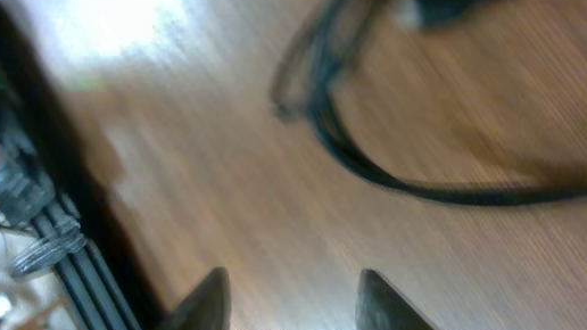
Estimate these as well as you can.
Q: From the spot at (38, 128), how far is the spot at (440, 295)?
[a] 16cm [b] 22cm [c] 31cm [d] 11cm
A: c
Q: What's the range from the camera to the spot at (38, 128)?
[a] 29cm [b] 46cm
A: a
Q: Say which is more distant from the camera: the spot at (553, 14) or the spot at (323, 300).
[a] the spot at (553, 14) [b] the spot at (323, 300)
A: b
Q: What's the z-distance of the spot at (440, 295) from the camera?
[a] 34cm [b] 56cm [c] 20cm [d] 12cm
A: c
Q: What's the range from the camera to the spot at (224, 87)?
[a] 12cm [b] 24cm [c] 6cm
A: b
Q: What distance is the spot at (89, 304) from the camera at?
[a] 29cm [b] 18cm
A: a
